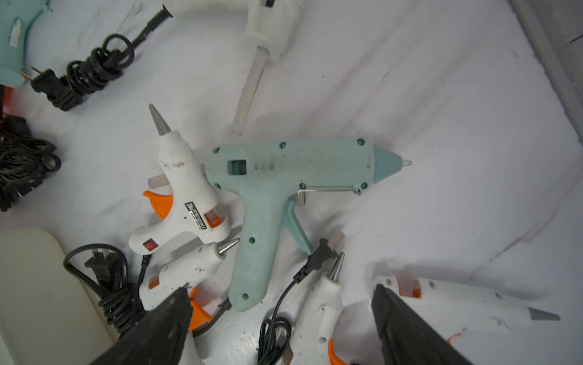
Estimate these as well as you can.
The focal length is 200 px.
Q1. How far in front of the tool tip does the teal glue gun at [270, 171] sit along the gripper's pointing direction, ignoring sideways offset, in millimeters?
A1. 92 mm.

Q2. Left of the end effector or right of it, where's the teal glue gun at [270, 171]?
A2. Left.

